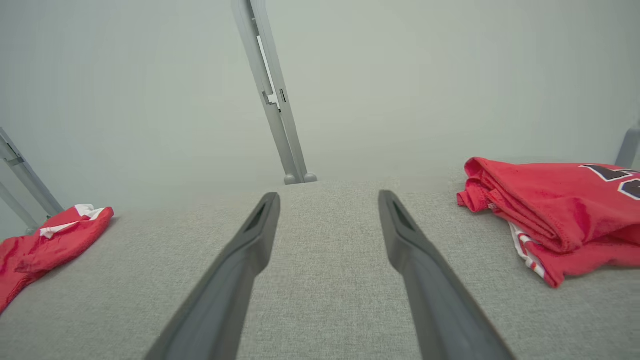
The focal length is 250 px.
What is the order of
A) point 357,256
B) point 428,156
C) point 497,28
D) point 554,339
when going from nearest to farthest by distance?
point 554,339, point 357,256, point 497,28, point 428,156

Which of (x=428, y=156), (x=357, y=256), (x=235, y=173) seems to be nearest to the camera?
(x=357, y=256)

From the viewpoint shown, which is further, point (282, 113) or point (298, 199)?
point (282, 113)

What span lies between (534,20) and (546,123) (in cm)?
26.0

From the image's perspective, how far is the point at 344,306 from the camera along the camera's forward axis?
8.64 inches

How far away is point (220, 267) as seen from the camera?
0.07 m

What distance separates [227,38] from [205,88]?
0.508ft

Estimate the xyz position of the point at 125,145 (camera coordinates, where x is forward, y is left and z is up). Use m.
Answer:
(0.823, 0.668, 0.118)

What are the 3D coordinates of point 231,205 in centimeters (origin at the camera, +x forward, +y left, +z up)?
(43.4, 15.8, -4.5)

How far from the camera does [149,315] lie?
0.825 ft

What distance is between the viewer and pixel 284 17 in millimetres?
586

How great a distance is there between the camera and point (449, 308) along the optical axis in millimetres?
60

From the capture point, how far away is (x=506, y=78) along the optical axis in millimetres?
595

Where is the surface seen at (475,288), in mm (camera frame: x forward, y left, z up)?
(211, -133, -94)

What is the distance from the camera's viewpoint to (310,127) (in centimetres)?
71.2

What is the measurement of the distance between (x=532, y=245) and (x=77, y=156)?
1.27 m

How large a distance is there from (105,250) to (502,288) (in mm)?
531

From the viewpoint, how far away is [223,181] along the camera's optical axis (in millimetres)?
852

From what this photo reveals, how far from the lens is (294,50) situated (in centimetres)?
61.9

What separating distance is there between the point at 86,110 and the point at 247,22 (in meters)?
0.63

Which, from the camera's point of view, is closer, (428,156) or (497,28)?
(497,28)

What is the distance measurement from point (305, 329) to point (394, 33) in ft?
2.06

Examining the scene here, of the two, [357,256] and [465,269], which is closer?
[465,269]
